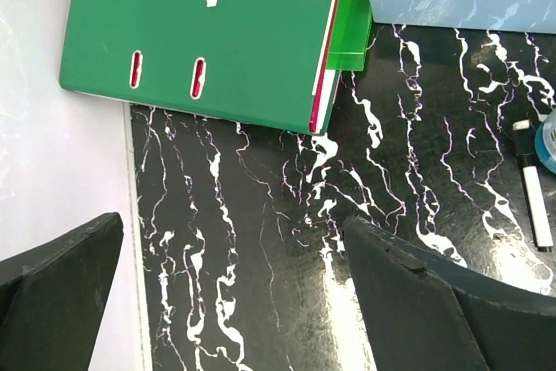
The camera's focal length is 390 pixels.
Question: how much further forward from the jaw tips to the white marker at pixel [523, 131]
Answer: 6.4in

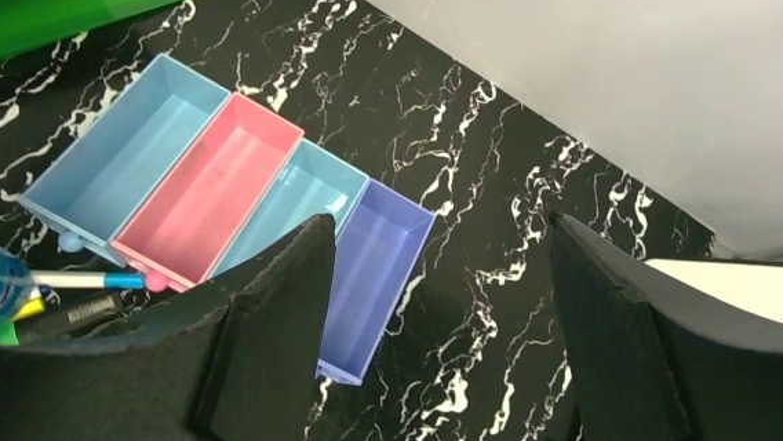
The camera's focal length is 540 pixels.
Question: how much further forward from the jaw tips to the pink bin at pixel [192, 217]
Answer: 7.9in

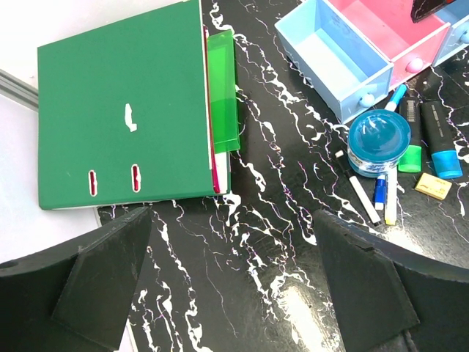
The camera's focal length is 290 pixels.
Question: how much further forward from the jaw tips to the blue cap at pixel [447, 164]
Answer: 6.3in

